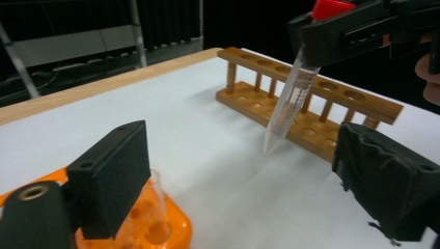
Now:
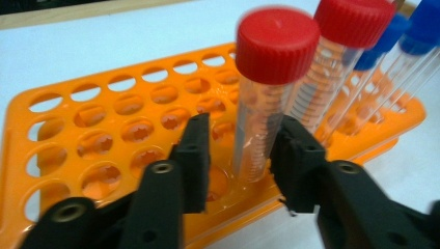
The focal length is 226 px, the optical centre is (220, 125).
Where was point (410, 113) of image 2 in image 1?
[172, 239]
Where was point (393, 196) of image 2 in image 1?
out of view
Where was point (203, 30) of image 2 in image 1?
[39, 149]
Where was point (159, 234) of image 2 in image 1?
on the gripper
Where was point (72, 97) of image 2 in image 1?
out of view
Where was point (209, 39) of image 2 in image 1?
[40, 160]
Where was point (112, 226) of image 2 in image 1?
on the gripper
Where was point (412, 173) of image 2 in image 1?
out of view
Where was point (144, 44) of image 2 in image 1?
out of view
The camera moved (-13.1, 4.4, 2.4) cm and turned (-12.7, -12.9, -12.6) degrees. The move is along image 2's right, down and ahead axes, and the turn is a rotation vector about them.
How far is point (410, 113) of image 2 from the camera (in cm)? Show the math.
In image 1: (172, 239)
Lens distortion: small
With the camera's turn undone = (172, 239) rotated by (12.7, 12.9, 12.6) degrees = (209, 173)
Disparity in x = 209 - 410 = -201 px
Pixels from centre = 209 - 220 = -11 px
Depth = (focal length × move right - pixels from centre × move ahead) / disparity = (226 × (-13.1) - (-11) × 2.4) / (-201) = (-2960.6 - (-26.4)) / (-201) = -2934.2 / (-201) = 14.6 cm
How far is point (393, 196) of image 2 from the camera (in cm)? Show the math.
In image 1: out of view, so can't triangulate
Depth ≈ 15.8 cm
